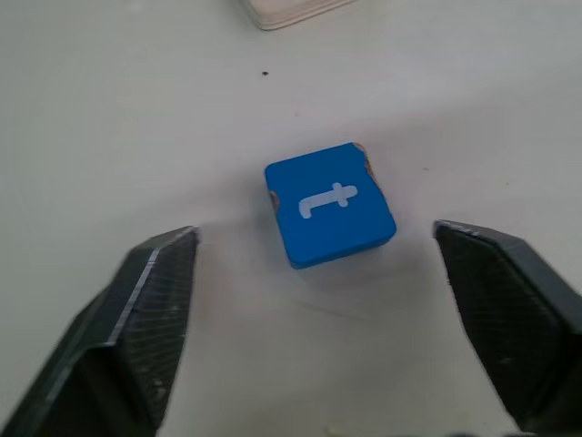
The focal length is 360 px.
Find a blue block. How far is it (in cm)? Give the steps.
Position in the image: (332, 211)
Edge pixels: (276, 218), (380, 189)
Apparent size = sqrt((380 - 276)^2 + (218 - 189)^2) = 108 px
Physical size: about 3.0 cm
Distance from the camera = focal length * physical size / apparent size = 360 * 3.0 / 108 = 10.0 cm
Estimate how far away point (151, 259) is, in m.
0.07
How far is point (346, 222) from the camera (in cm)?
9.8
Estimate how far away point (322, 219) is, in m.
0.10
